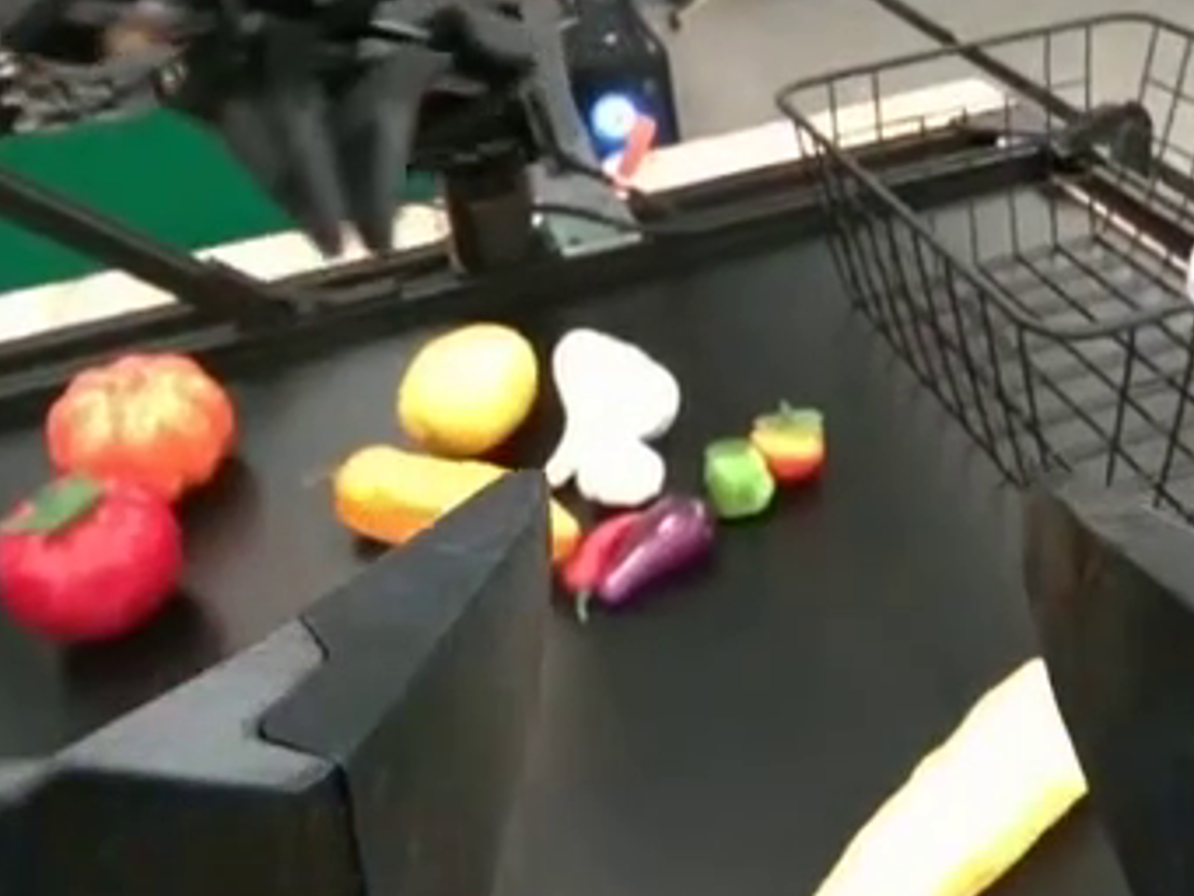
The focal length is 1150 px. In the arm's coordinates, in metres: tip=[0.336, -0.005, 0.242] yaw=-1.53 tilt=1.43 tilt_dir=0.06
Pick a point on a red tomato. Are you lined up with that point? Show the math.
Red tomato: pixel (89, 551)
Spot straight below the gripper: below the picture
Offset right in the picture ≈ -0.282 m
Offset up in the picture ≈ 0.265 m
Picture right, in the arm's axes = (cos(yaw), sin(yaw)) = (cos(-1.53), sin(-1.53)) = (0.041, -0.999)
Picture up, in the arm's axes = (-sin(yaw), cos(yaw)) = (0.999, 0.041)
Move = offset right × picture right + offset up × picture up = -0.282 × (0.041, -0.999) + 0.265 × (0.999, 0.041) = (0.253, 0.293) m
Target = tip + move = (0.336, -0.005) + (0.253, 0.293) = (0.589, 0.288) m
Length of the move = √(0.253² + 0.293²) = 0.387 m
Lined up (within 0.02 m)? 0.387 ≥ 0.02, so no
